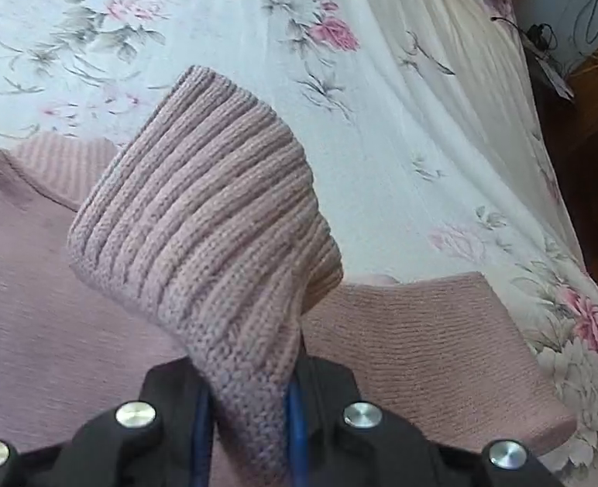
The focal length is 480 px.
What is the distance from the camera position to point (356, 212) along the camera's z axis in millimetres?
503

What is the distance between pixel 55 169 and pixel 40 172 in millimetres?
19

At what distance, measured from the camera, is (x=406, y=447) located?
72 millimetres

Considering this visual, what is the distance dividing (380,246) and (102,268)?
38.8 cm

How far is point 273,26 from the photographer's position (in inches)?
25.73

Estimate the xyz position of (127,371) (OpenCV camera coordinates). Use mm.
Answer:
(-82, 63, 215)

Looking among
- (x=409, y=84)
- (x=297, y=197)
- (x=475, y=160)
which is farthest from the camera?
(x=409, y=84)

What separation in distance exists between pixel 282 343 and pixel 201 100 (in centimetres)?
6.6

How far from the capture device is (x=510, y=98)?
1006 mm

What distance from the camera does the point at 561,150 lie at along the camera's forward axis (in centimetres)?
194.5

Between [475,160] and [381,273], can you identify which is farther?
[475,160]

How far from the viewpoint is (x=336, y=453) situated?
7.6 cm

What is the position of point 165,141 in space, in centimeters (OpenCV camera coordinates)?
(-3.4, -2.6, 11.5)

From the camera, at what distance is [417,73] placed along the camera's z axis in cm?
77.1

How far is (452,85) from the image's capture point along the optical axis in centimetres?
84.8

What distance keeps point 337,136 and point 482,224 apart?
211 mm

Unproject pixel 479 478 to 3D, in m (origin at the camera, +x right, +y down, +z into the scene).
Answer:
(0.031, 0.039, 0.069)

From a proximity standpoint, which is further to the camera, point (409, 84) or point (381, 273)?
point (409, 84)

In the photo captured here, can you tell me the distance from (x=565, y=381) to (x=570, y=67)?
2079 millimetres

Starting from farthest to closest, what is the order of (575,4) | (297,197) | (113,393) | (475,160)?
(575,4)
(475,160)
(113,393)
(297,197)

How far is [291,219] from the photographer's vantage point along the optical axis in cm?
11.3

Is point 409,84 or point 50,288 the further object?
point 409,84

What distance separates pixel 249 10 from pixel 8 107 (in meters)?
0.401
